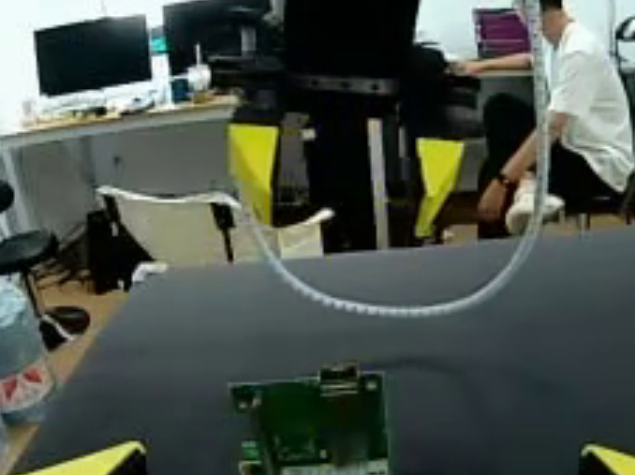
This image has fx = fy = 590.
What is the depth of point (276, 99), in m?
0.284
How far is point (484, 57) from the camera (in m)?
2.563
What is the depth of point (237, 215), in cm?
137.5
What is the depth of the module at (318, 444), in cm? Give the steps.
Actual size ≈ 6.3 cm
Edge pixels: (243, 453), (389, 437)
Size in pixels = √((389 - 243)² + (453 - 437)²) = 147 px
Distance = focal length × actual size / size in pixels = 590 × 6.3 / 147 = 25.3 cm
